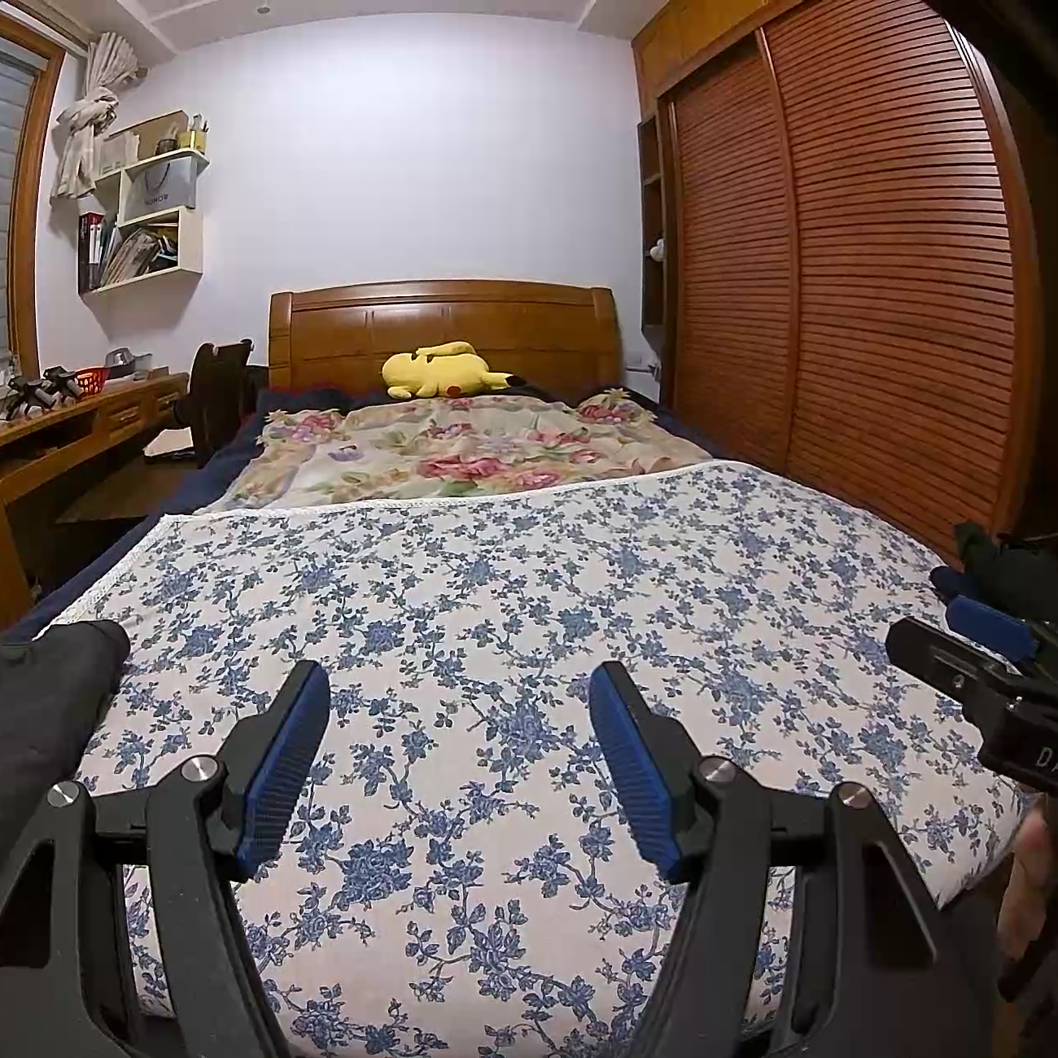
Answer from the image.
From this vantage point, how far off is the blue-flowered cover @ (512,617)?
55.4cm
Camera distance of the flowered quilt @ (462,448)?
127.7cm
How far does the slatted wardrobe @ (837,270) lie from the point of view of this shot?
75.4cm
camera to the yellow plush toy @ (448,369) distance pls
168.1cm
